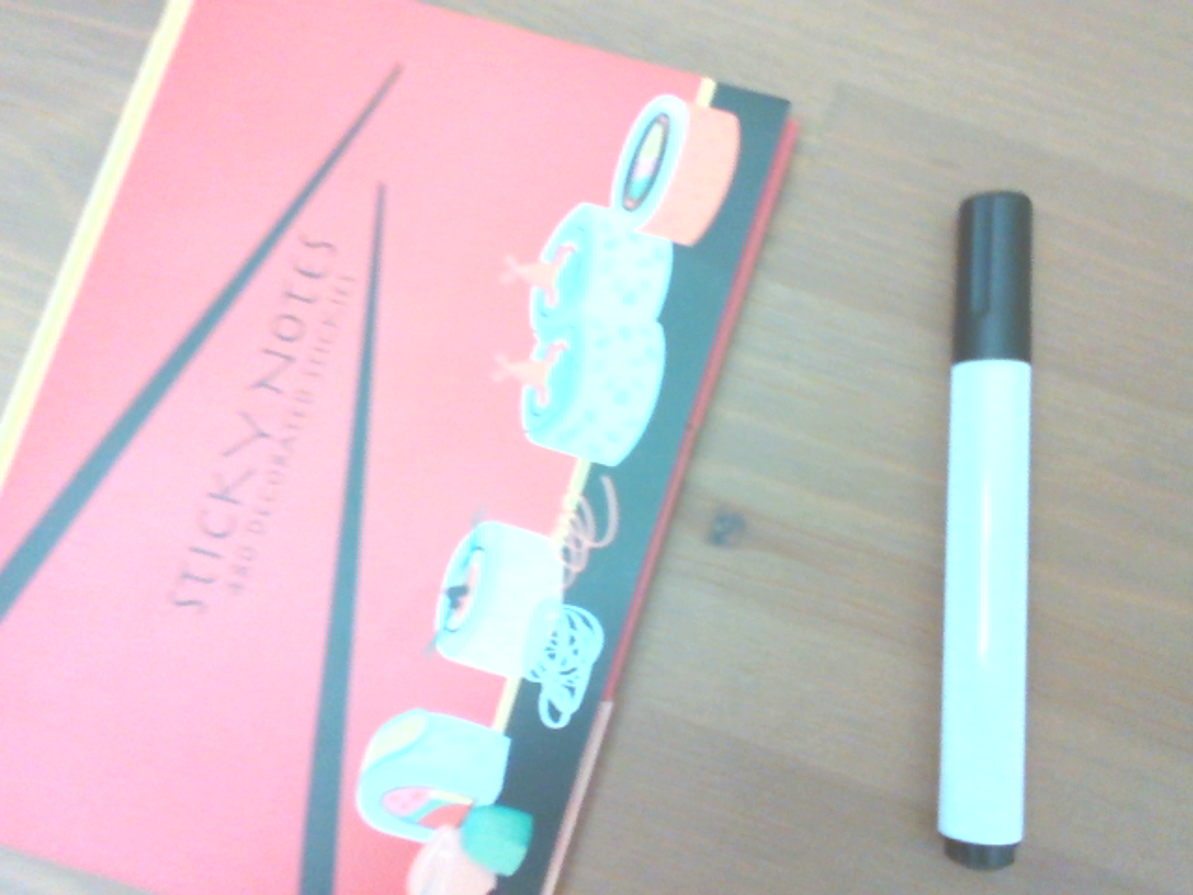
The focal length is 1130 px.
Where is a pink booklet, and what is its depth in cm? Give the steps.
Position in the image: (375, 467)
Edges: (33, 358), (658, 557)
Apparent size = √((658 - 33)² + (557 - 358)²) = 656 px
Actual size ≈ 13.0 cm
Distance from the camera = focal length · actual size / apparent size = 1130 · 13.0 / 656 = 22.4 cm
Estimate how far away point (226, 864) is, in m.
0.214
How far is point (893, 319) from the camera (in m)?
0.234
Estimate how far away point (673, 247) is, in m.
0.225
